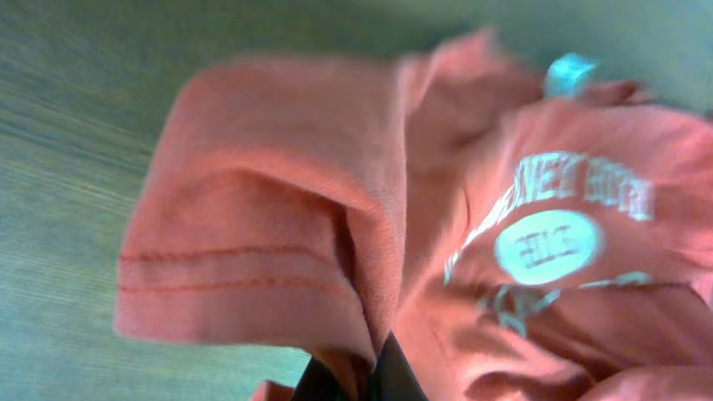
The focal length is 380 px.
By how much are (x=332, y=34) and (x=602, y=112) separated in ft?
0.828

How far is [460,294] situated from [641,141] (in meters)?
0.232

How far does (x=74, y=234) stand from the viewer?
0.688 ft

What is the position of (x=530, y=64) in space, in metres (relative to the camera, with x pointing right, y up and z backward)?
(0.149, 0.117, -0.325)

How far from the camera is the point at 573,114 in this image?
1.079ft

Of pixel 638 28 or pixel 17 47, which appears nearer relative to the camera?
pixel 17 47

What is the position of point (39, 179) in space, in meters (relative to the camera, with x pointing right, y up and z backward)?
(-0.168, 0.011, -0.203)

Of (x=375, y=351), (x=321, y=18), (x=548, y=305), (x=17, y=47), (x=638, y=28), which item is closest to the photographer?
(x=375, y=351)

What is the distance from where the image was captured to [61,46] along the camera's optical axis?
205 millimetres

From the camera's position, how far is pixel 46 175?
20.4cm

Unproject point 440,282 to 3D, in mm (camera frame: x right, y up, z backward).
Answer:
(64, -63, -290)

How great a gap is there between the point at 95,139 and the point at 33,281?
8.2 centimetres

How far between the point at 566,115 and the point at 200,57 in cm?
29.1

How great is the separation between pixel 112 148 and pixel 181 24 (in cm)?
8.3

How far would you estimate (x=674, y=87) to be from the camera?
1.318 feet

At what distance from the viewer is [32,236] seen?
0.665 feet

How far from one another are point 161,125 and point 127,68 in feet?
0.114

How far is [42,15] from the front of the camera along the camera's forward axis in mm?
201

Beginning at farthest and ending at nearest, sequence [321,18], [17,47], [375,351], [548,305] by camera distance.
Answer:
[548,305] > [321,18] > [17,47] > [375,351]

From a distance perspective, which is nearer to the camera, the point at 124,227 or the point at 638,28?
the point at 124,227

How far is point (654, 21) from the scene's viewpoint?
38.5 cm

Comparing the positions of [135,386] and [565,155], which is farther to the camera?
[565,155]

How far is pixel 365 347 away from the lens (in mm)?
77
